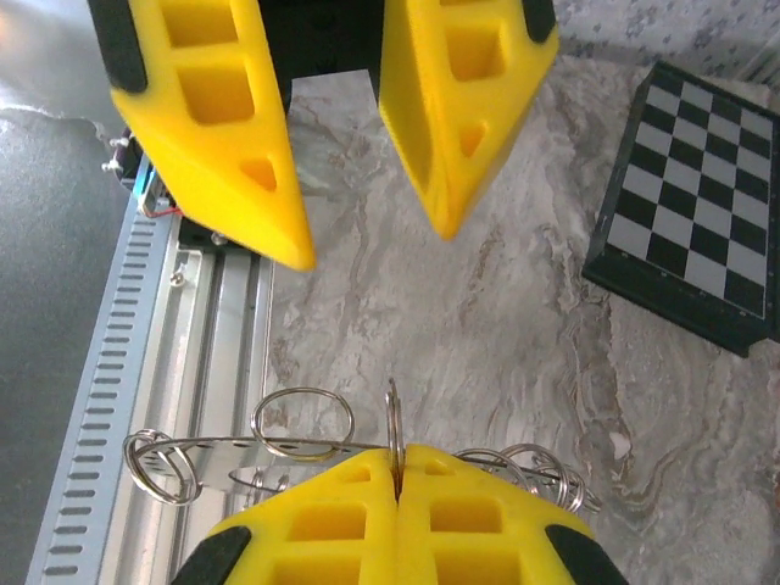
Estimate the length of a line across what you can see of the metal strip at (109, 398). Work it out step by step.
True size ≈ 4.0 cm
Endpoints: (78, 390), (132, 405)
Size in pixels = √((132 − 78)² + (405 − 390)²) = 56 px
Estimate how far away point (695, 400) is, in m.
0.43
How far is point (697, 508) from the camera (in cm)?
38.0
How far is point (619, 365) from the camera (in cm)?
43.1
